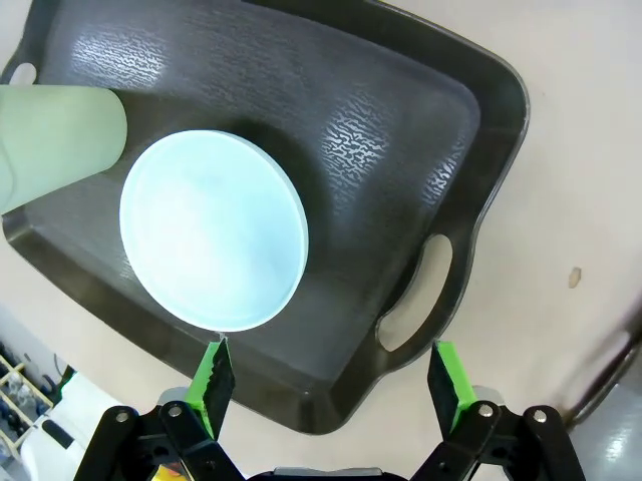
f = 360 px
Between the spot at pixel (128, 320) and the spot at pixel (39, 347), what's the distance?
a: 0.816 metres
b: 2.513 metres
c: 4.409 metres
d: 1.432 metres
b
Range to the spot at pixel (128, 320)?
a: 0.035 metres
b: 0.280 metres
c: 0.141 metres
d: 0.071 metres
b
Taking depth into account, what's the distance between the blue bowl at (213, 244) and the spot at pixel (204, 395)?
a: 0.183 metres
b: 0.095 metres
b
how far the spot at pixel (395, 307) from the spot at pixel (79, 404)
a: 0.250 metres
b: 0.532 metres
b
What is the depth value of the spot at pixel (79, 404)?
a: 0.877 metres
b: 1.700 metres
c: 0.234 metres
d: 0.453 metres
d
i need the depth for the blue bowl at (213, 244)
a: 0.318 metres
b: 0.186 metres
b
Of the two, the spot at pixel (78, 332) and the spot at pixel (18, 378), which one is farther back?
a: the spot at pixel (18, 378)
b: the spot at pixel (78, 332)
a
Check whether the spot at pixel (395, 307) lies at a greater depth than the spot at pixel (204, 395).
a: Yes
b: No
a
